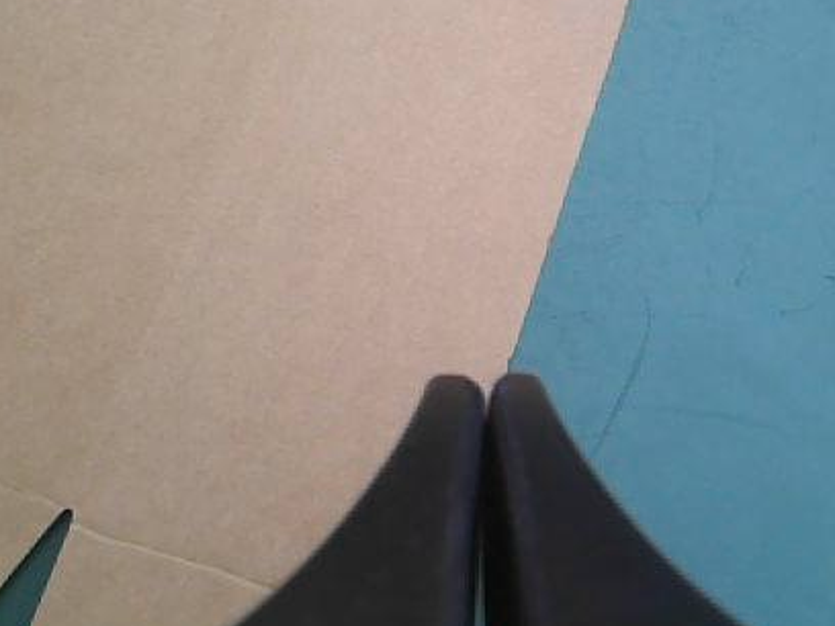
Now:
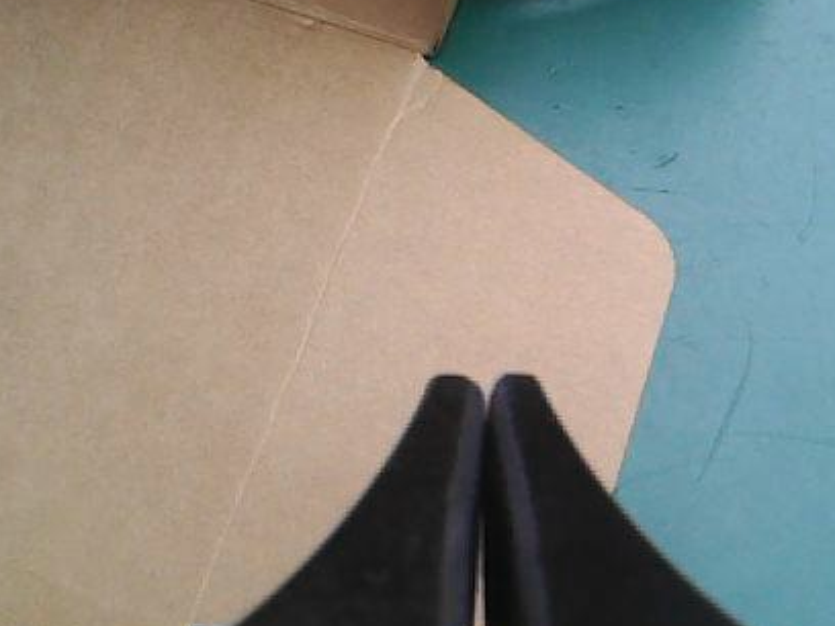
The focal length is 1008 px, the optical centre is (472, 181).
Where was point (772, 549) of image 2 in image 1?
[664, 520]
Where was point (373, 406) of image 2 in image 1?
[271, 381]
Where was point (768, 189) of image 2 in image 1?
[670, 168]
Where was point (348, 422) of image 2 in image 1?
[245, 398]
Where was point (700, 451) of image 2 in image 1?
[598, 425]
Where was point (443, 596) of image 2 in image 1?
on the gripper
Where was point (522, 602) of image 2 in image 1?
on the gripper
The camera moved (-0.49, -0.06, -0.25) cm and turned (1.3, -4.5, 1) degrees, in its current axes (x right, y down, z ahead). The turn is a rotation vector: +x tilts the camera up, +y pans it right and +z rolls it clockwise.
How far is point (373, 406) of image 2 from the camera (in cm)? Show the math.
Same point in image 1: (271, 381)
Lens distortion: small
Corrected for the turn = (271, 381) rotated by (-1.3, 4.5, -1) degrees = (355, 405)
Shift in x = 355 − 373 = -18 px
Pixels from centre = 355 − 472 = -117 px
Depth = (focal length × move right − pixels from centre × move ahead) / shift = (1008 × (-0.49) − (-117) × (-0.25)) / (-18) = (-493.92 − 29.25) / (-18) = -523.17 / (-18) = 29.1 cm
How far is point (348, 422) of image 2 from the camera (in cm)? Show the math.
Same point in image 1: (245, 398)
Lens distortion: small
Corrected for the turn = (245, 398) rotated by (-1.3, 4.5, -1) degrees = (330, 422)
Shift in x = 330 − 348 = -18 px
Pixels from centre = 330 − 472 = -142 px
Depth = (focal length × move right − pixels from centre × move ahead) / shift = (1008 × (-0.49) − (-142) × (-0.25)) / (-18) = (-493.92 − 35.5) / (-18) = -529.42 / (-18) = 29.4 cm
